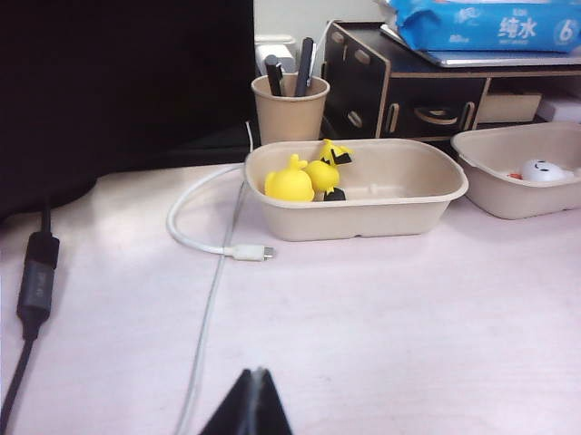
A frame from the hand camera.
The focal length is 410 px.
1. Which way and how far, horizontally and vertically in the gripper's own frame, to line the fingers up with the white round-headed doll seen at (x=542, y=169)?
right by 0.227 m; down by 0.063 m
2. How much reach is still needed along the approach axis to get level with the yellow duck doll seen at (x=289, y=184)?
0.237 m
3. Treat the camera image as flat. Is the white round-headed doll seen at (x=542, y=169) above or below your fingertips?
above
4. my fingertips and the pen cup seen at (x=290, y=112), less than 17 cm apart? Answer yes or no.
no
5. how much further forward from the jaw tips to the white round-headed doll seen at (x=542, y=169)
0.287 m
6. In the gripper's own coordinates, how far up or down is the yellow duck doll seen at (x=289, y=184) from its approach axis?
down by 0.056 m
